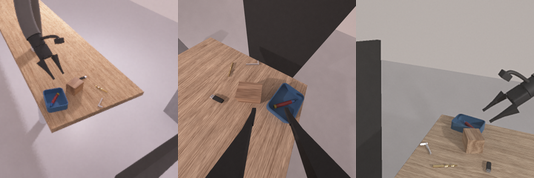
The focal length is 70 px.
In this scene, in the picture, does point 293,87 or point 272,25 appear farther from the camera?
point 272,25

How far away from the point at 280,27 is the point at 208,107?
61.2 centimetres

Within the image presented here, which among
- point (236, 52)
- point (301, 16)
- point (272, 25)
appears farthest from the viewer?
point (272, 25)

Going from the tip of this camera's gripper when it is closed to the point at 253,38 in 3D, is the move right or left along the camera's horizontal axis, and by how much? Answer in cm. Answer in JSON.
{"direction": "left", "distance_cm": 13.6}

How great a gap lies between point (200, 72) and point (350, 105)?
2.217 meters

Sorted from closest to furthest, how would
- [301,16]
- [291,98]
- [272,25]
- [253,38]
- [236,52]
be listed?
[291,98] < [236,52] < [301,16] < [272,25] < [253,38]

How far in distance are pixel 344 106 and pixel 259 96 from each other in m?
1.887

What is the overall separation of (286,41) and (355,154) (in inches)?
70.77

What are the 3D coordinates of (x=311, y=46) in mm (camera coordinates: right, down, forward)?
(309, -300, 462)

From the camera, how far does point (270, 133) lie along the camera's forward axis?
214 millimetres

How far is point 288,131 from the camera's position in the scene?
8.79 inches

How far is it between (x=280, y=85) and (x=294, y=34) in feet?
1.354

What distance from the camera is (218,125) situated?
0.202 metres

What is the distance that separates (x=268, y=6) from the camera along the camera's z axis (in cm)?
40.2

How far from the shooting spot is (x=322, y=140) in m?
0.967

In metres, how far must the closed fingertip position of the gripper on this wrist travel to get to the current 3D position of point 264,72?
0.202

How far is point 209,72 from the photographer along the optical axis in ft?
0.887

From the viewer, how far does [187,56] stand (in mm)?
287

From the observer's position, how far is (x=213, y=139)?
0.187 metres

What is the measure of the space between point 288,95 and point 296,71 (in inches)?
19.74

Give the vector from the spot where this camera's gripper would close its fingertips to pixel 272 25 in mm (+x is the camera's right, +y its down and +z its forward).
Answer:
(27, -498, 316)

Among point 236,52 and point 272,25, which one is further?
point 272,25

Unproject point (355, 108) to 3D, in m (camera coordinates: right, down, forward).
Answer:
(1.750, 0.373, 1.297)

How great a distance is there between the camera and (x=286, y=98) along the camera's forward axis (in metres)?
0.270

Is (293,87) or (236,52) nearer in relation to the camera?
(293,87)

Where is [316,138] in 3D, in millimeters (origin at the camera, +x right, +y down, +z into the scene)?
(721, 730, 966)
